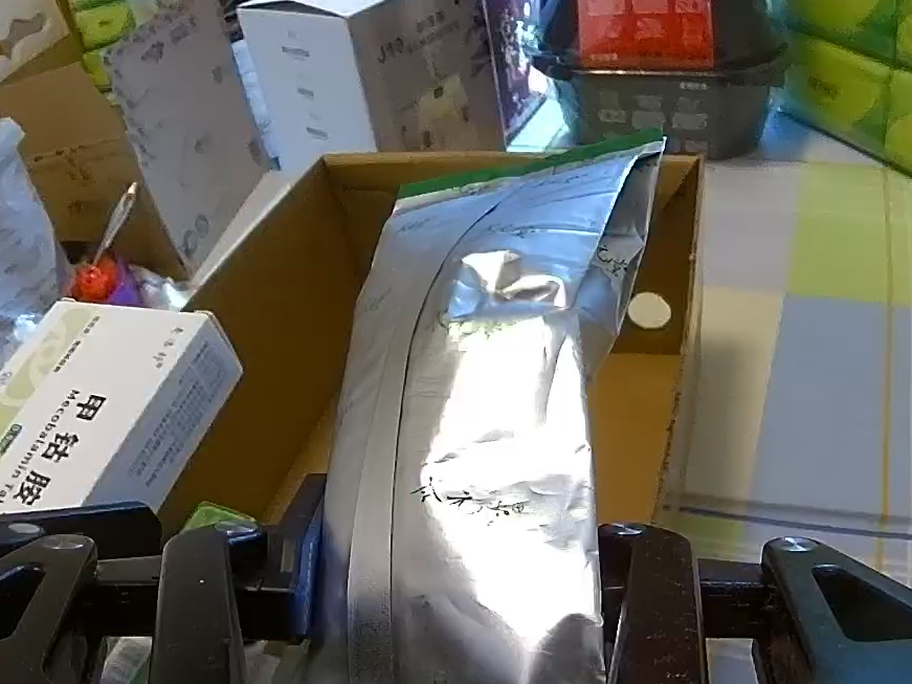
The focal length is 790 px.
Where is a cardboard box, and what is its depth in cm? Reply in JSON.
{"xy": [373, 51], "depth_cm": 50.0}
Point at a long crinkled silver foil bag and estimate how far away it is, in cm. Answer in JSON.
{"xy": [460, 500], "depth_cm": 10.0}
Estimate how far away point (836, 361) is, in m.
0.405
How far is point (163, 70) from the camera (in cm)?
116.8
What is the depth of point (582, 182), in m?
0.149
